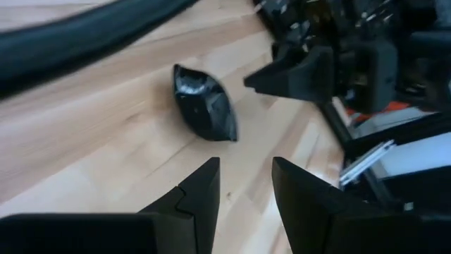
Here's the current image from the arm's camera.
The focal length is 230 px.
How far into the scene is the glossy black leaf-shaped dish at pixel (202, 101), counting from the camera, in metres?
The glossy black leaf-shaped dish at pixel (202, 101) sits about 0.236 m away.

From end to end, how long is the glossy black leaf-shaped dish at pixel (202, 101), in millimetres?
It comes to about 84 mm.

